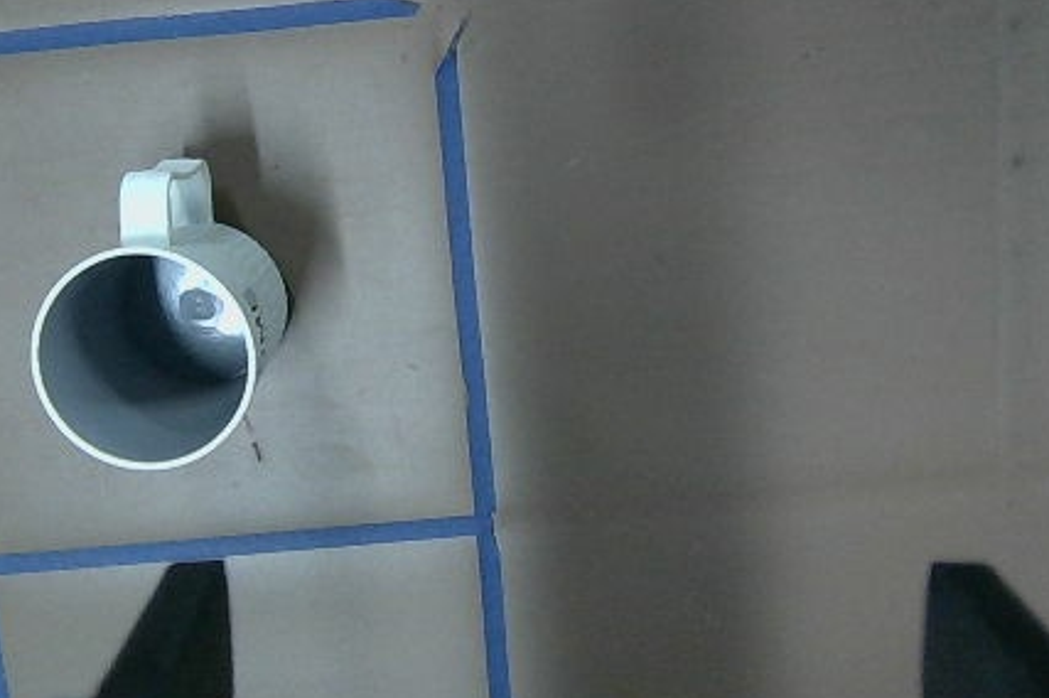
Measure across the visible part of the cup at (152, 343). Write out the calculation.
True span ≈ 10.7 cm
Endpoints: (84, 448), (230, 226)
Span in pixels = √((230 − 84)² + (448 − 226)²) = 266 px
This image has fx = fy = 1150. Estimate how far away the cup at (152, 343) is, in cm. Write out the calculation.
Distance = focal length × true span / span in pixels = 1150 × 10.7 / 266 = 46.3 cm
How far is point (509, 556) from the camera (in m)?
0.532
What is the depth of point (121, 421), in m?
0.452
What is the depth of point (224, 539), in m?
0.532
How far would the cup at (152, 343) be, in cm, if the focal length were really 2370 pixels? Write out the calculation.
Distance = focal length × true span / span in pixels = 2370 × 10.7 / 266 = 95.3 cm
